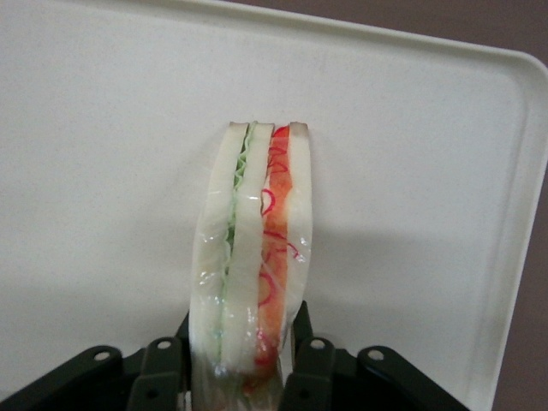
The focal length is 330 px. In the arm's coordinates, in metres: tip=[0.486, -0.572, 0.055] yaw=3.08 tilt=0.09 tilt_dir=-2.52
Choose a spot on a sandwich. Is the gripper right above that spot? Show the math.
Sandwich: pixel (253, 249)
Spot straight below the gripper: (251, 316)
Error right in the image ≈ 0.002 m
Error up in the image ≈ 0.040 m
Image right, in the arm's axes = (cos(yaw), sin(yaw)) = (cos(3.08), sin(3.08)) = (-0.998, 0.062)
Image up, in the arm's axes = (-sin(yaw), cos(yaw)) = (-0.062, -0.998)
Move = error right * image right + error up * image up = 0.002 * (-0.998, 0.062) + 0.040 * (-0.062, -0.998) = (-0.004, -0.040) m
Target = tip + move = (0.486, -0.572) + (-0.004, -0.040) = (0.482, -0.612) m
Length of the move = sqrt((-0.004)^2 + (-0.040)^2) = 0.040 m
Lined up (within 0.02 m)? 0.040 >= 0.02, so no
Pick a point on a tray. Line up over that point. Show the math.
Tray: pixel (103, 128)
Spot straight below the gripper: (251, 316)
Error right in the image ≈ -0.086 m
Error up in the image ≈ 0.097 m
Image right, in the arm's axes = (cos(yaw), sin(yaw)) = (cos(3.08), sin(3.08)) = (-0.998, 0.062)
Image up, in the arm's axes = (-sin(yaw), cos(yaw)) = (-0.062, -0.998)
Move = error right * image right + error up * image up = -0.086 * (-0.998, 0.062) + 0.097 * (-0.062, -0.998) = (0.080, -0.102) m
Target = tip + move = (0.486, -0.572) + (0.080, -0.102) = (0.566, -0.674) m
Length of the move = sqrt(0.080^2 + (-0.102)^2) = 0.130 m
Lined up before the move (within 0.02 m)? 0.130 >= 0.02, so no
